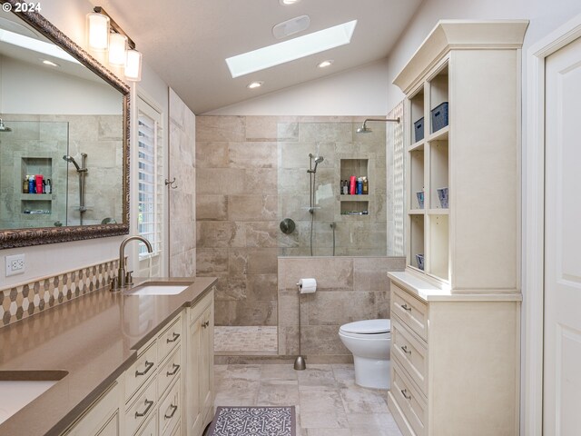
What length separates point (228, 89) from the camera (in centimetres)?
395

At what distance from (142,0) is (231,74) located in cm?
149

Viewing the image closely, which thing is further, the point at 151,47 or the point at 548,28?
the point at 151,47

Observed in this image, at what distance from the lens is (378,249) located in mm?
3650

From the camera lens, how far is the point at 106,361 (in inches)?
42.9

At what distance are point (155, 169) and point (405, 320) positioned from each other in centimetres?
225

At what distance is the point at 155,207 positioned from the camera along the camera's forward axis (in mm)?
3152

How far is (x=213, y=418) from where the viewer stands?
8.44 ft

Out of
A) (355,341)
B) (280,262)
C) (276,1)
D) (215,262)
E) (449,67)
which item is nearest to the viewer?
(449,67)

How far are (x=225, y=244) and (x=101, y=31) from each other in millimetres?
2877

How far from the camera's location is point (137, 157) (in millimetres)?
2748

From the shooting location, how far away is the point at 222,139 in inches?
179

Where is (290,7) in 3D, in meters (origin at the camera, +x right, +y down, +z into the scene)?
(0.00, -1.43, 2.62)

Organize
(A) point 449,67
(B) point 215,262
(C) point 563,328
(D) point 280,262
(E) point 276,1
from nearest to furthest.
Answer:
(C) point 563,328 < (A) point 449,67 < (E) point 276,1 < (D) point 280,262 < (B) point 215,262

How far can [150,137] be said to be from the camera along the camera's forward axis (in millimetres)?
3090

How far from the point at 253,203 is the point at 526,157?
3.16 m

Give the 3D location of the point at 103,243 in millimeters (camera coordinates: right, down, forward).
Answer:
(-1086, 150, 2225)

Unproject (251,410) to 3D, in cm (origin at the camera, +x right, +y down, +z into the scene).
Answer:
(-28, 135, 270)

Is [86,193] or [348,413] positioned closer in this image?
[86,193]

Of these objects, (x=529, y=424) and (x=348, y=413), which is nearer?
(x=529, y=424)

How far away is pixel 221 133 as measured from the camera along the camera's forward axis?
14.9 ft

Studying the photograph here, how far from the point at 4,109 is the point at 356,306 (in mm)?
2971

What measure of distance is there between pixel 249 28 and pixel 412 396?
8.76ft
